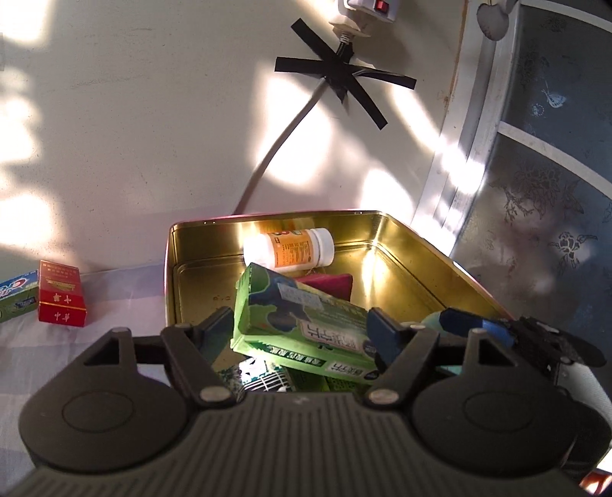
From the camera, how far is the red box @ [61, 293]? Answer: 8.8 inches
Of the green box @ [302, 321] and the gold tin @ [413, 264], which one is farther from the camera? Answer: The gold tin
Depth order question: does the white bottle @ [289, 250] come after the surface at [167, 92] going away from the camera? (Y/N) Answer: Y
